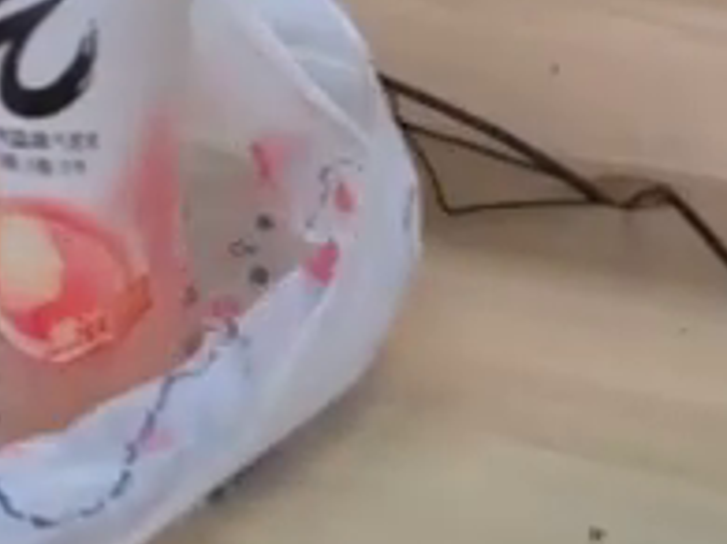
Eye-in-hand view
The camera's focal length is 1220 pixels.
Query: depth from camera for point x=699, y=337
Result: about 18.0 inches
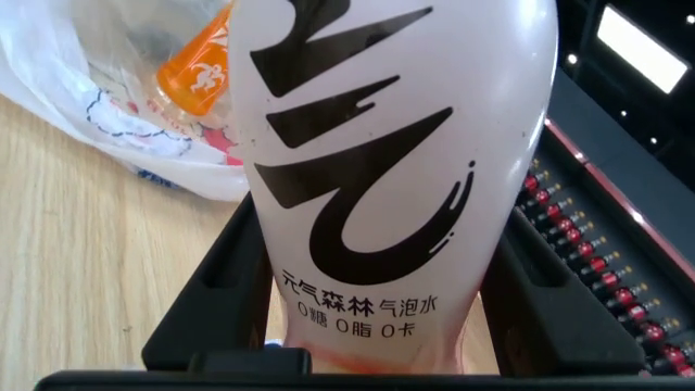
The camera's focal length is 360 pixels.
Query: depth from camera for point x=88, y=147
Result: about 10.7 inches
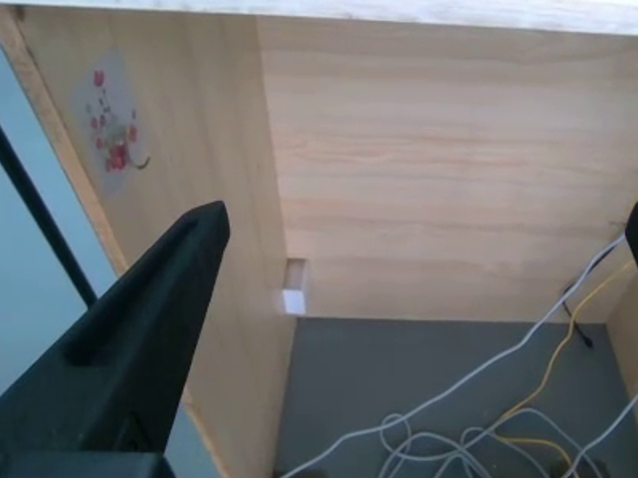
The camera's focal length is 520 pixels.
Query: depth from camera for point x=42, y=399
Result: about 3.3 inches
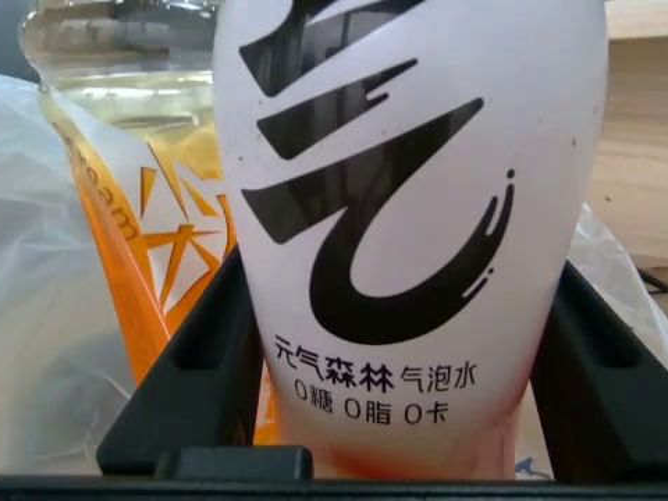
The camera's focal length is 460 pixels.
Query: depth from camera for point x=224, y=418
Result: about 2.8 inches
